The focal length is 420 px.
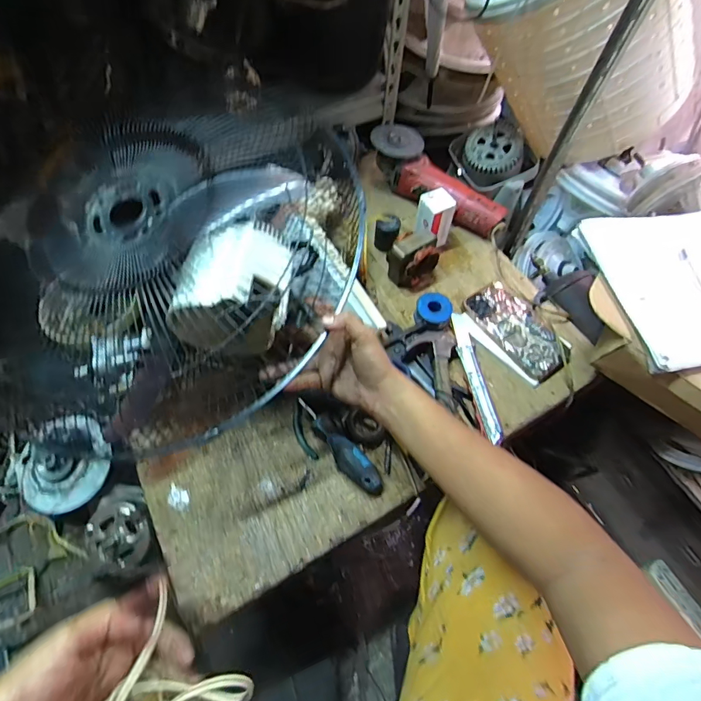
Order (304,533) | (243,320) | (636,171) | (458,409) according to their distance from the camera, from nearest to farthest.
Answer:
(243,320) < (304,533) < (458,409) < (636,171)

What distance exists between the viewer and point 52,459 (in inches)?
28.34

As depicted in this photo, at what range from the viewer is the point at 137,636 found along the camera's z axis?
31.6cm

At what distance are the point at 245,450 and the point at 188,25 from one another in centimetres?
68.3

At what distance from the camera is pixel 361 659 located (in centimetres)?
72.9

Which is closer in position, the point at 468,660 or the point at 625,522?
the point at 468,660

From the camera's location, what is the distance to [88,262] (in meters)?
0.443

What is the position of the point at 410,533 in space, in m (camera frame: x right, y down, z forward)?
(0.108, 0.324, 0.783)

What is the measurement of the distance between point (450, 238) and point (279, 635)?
2.436 feet

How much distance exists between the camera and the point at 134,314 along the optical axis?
506 mm

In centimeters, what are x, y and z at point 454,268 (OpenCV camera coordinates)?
(17.8, -14.3, 71.4)

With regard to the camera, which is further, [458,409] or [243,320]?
[458,409]

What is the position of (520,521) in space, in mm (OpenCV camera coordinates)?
(147, 146, 379)

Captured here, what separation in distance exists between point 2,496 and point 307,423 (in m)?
0.671

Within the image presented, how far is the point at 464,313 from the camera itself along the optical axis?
66.4cm

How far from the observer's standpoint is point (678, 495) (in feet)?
2.217

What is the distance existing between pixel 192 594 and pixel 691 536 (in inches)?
28.72

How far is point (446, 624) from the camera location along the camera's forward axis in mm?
480

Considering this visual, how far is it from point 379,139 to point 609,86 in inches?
14.48

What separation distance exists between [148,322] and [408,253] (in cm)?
37.3

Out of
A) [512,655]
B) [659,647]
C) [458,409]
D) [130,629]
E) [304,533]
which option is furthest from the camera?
[458,409]

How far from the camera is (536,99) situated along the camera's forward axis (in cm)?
68.6

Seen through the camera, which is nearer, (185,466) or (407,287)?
(185,466)
